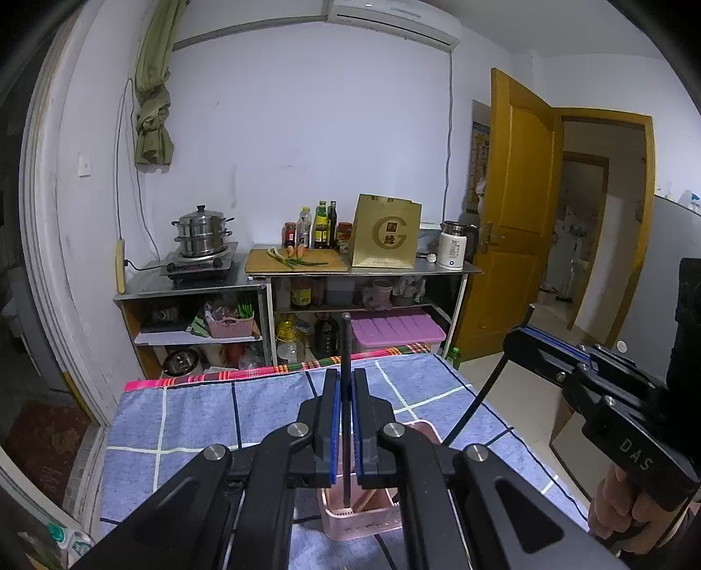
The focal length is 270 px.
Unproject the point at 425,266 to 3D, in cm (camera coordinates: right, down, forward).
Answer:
(39.3, -20.5, 131.3)

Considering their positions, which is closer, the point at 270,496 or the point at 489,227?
the point at 270,496

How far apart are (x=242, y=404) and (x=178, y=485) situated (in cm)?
47.2

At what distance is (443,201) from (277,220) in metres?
1.056

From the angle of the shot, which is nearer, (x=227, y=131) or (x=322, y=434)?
(x=322, y=434)

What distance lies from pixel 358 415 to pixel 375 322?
4.843 feet

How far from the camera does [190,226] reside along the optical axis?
100.9 centimetres

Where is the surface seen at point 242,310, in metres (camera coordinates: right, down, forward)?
(-0.468, 0.014, 1.133)

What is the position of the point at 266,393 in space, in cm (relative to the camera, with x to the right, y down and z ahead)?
(-16.2, 17.4, 50.4)

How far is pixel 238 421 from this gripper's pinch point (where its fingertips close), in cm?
40.6

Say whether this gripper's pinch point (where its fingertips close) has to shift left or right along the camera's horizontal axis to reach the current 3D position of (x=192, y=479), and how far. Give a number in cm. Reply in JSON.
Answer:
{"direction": "left", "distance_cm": 4.2}

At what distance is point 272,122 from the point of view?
1.164 m

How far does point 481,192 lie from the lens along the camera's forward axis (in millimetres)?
1303

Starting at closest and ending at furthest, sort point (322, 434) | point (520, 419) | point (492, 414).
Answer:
1. point (322, 434)
2. point (492, 414)
3. point (520, 419)

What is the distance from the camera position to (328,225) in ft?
4.745

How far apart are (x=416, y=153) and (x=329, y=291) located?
3.304 ft

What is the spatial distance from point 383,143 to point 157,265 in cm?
144.5

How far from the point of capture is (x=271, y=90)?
1069mm

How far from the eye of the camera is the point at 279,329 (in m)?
1.502

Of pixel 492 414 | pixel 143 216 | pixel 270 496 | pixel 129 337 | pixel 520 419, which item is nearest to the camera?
pixel 270 496

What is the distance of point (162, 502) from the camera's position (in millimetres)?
43

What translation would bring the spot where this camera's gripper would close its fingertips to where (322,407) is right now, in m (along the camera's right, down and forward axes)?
(-0.009, 0.001, -0.039)

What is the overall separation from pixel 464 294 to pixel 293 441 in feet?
5.176

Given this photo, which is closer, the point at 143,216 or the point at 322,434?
the point at 322,434

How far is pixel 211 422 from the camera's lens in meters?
0.422

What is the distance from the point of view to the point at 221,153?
3.825 ft

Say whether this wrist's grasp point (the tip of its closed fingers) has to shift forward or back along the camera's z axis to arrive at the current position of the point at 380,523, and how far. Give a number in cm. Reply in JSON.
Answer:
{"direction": "forward", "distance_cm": 13.2}
